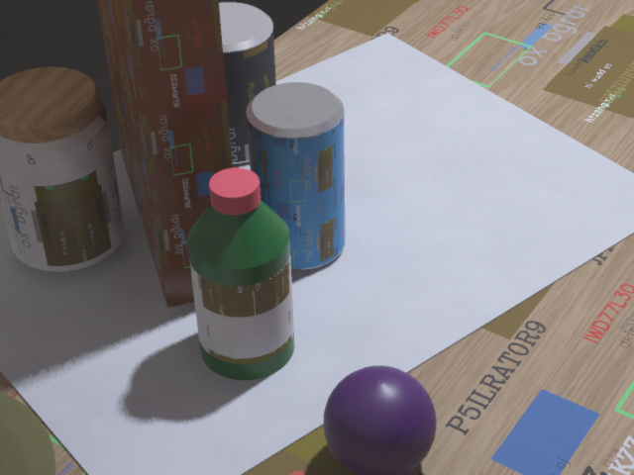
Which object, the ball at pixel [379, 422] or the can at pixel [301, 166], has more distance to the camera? The can.
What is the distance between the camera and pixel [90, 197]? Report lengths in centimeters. 84.3cm.
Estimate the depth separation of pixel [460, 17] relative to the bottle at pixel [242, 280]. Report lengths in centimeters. 42.3cm.
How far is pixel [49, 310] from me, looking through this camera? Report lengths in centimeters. 84.8cm.
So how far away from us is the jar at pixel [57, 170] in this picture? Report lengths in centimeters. 81.7cm.
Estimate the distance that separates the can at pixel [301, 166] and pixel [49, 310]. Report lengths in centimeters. 20.5cm.
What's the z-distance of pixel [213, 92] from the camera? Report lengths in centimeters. 75.0cm.
